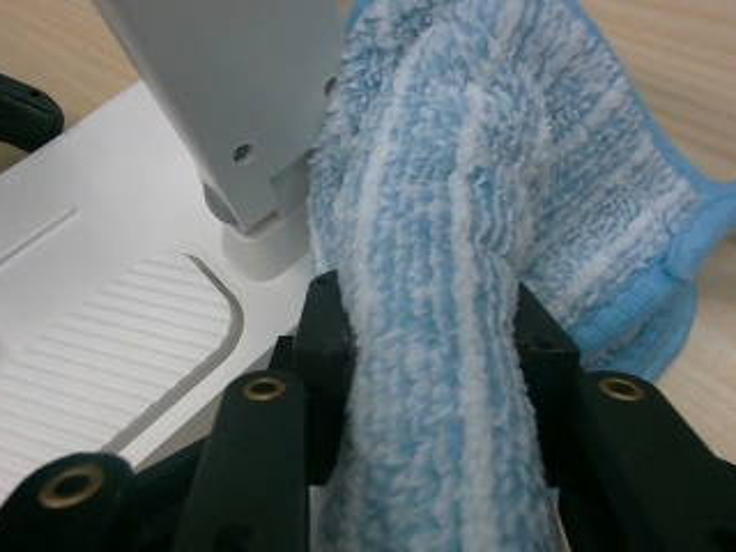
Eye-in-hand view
In this photo, does the stem located at (x=215, y=93) lie less than 2 in from the point the shot was taken from? Return a boolean.
false
For the log: distance between the spot at pixel (x=382, y=491) and the cloth located at (x=479, y=173)? Answer in a sentence.
My estimate is 2.1 in.
Is the spot at pixel (x=537, y=267) farther from the camera than the cloth located at (x=479, y=173), or is it the other way around? Answer in a sentence.
That would be the spot at pixel (x=537, y=267).
What's the depth to the spot at pixel (x=339, y=254)? Answer in a sentence.
The camera is 3.5 in from the spot at pixel (x=339, y=254).
Which one is more distant from the lens: the spot at pixel (x=396, y=479) or the spot at pixel (x=723, y=93)? Answer in a sentence.
It would be the spot at pixel (x=723, y=93).
